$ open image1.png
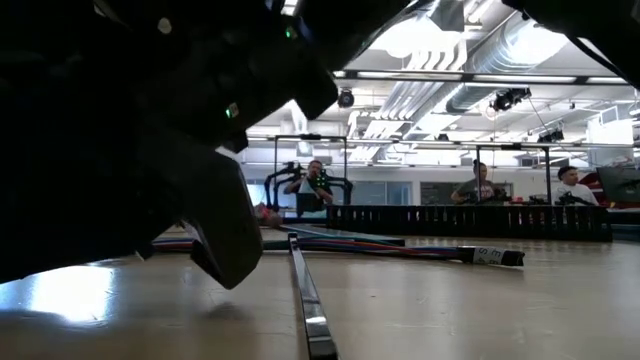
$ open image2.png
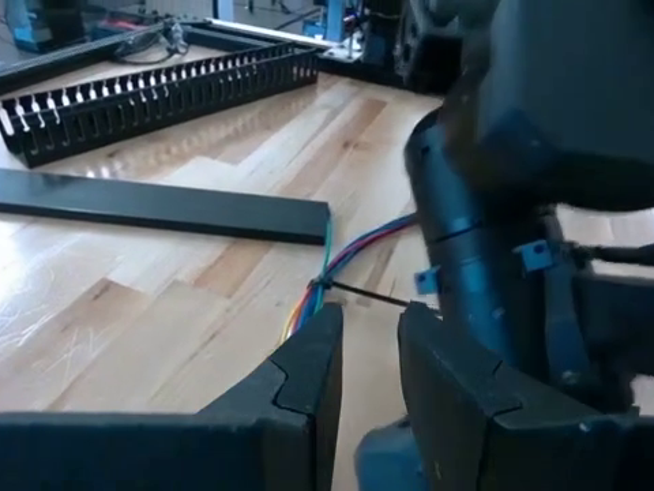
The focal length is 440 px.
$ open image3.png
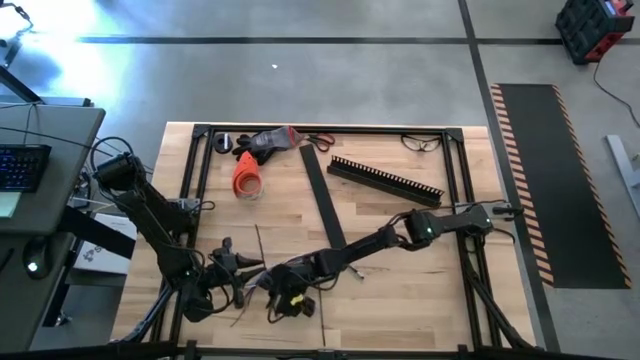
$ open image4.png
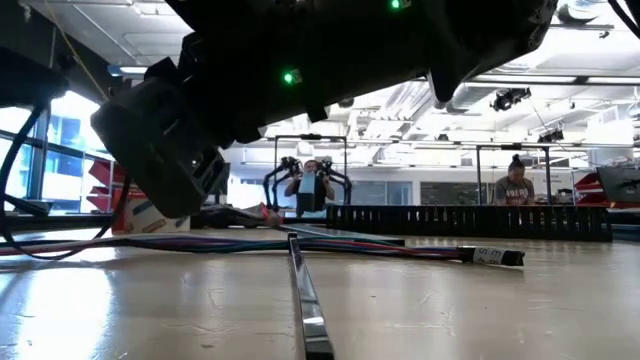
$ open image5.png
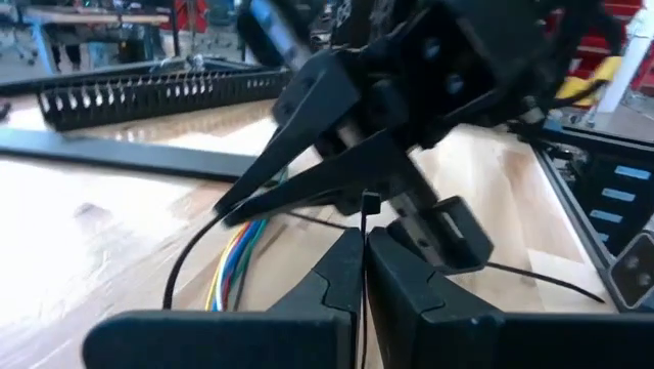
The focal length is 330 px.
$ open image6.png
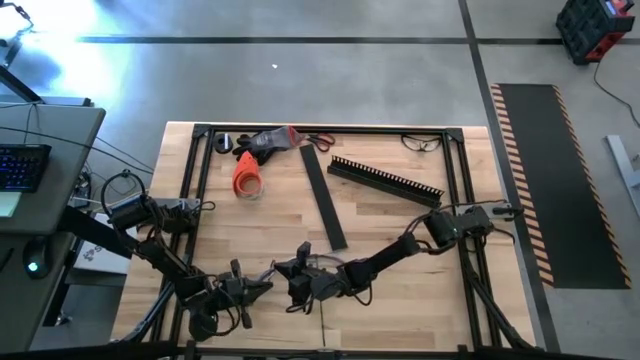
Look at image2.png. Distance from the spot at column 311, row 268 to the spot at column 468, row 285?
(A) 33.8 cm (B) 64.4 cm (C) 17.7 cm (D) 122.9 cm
(C) 17.7 cm
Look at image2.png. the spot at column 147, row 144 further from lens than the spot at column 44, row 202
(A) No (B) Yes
(B) Yes
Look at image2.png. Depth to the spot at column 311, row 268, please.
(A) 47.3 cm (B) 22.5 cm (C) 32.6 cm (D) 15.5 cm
(C) 32.6 cm
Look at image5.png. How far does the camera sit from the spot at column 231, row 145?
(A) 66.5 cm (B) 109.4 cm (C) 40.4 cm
(C) 40.4 cm
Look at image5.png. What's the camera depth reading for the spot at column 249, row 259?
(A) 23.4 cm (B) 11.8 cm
(A) 23.4 cm
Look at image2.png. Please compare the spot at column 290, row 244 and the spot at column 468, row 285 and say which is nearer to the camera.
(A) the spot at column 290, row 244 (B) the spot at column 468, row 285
(B) the spot at column 468, row 285
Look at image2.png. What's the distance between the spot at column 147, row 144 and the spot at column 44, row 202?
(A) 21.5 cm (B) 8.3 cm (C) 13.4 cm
(C) 13.4 cm
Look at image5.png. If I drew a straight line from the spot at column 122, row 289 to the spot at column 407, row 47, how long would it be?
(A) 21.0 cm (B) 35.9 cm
(A) 21.0 cm
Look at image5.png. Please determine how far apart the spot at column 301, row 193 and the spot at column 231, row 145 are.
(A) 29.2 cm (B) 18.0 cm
(A) 29.2 cm
